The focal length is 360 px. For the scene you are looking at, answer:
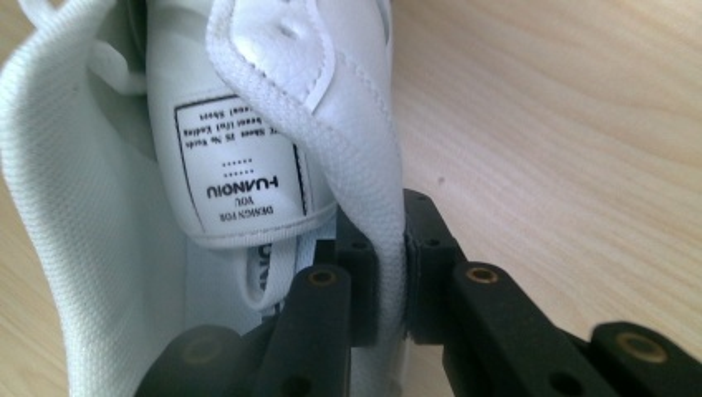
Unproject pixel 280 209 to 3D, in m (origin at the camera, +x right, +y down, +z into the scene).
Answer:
(-0.024, 0.004, 0.122)

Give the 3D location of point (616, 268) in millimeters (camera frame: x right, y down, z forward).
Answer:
(127, 34, 170)

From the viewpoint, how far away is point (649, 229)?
0.170m

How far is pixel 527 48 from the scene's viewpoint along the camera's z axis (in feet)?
0.594

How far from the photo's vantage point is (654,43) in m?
0.177

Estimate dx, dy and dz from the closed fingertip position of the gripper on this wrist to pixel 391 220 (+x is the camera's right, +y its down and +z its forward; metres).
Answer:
(0.001, -0.001, -0.022)

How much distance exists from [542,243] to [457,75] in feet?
0.307

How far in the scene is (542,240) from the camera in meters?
0.174

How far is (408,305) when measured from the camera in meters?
0.089

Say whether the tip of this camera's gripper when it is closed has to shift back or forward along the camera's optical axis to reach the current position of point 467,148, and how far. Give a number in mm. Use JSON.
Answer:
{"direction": "forward", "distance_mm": 68}

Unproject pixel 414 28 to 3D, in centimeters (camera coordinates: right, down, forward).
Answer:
(3.3, -8.8, 18.7)

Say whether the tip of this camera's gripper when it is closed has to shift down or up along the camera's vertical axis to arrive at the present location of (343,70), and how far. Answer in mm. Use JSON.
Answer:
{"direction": "up", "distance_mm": 39}

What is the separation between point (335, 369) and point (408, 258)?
4.2cm

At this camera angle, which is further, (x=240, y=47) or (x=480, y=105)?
(x=480, y=105)

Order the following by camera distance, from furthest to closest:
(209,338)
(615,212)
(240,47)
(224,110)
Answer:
1. (615,212)
2. (224,110)
3. (240,47)
4. (209,338)

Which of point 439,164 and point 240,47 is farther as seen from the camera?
point 439,164

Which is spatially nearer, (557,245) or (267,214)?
(267,214)

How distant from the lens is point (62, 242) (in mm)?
91

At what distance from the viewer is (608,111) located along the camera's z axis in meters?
0.176

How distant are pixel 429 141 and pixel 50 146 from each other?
0.149 metres

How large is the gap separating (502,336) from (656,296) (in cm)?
16.5

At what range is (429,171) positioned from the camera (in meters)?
0.181

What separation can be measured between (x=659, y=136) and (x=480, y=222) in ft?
0.313

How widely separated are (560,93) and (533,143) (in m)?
0.029

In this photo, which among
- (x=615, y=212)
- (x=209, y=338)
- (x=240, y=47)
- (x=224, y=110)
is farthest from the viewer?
(x=615, y=212)

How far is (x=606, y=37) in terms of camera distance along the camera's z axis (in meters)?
0.179

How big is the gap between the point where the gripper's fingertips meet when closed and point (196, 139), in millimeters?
64
